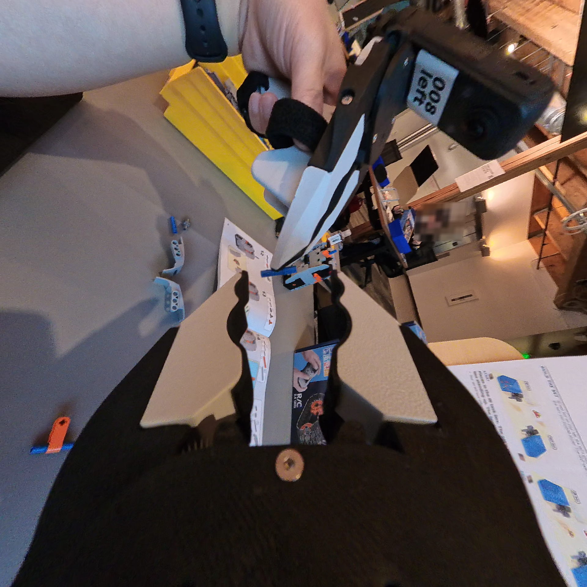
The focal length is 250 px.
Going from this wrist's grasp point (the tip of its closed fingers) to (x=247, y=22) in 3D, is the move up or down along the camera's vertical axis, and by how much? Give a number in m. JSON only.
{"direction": "up", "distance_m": 0.171}

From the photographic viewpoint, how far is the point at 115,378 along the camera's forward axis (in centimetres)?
23.0

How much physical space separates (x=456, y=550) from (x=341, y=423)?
0.348 m

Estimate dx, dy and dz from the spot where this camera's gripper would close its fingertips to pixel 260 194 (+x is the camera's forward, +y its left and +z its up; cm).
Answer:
(34.6, 6.6, 18.7)

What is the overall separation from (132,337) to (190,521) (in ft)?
0.838

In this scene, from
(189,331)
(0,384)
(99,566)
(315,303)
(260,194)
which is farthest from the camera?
(315,303)

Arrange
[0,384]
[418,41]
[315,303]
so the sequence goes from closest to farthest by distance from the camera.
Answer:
[418,41], [0,384], [315,303]

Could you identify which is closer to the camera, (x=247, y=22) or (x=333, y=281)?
(x=333, y=281)

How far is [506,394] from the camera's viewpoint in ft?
1.230

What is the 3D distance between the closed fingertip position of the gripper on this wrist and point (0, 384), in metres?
0.220

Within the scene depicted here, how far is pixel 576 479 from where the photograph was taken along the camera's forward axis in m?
0.320

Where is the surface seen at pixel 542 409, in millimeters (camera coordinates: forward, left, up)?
(357, -361, -168)

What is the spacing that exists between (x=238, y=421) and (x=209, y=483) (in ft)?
0.997

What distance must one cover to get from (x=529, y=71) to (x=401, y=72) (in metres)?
0.066

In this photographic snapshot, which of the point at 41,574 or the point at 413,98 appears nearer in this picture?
the point at 41,574

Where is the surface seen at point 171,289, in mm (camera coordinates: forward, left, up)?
(280, 138, 4)

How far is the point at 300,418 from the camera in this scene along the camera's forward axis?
39.9 centimetres

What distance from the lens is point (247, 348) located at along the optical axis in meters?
0.366

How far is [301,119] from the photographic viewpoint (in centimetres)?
14.4

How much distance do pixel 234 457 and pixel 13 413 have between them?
22.9 centimetres

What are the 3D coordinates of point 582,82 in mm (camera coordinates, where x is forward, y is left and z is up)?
(2127, -2496, 1826)

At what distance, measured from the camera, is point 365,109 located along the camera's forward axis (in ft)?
0.460

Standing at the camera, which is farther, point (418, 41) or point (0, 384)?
point (0, 384)

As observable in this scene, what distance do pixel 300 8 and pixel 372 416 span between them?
0.213m

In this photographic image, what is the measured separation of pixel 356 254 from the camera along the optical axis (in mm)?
2670

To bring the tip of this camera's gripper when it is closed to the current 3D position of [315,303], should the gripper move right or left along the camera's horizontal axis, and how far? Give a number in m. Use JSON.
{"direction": "right", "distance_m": 0.058}

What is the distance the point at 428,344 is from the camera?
0.434m
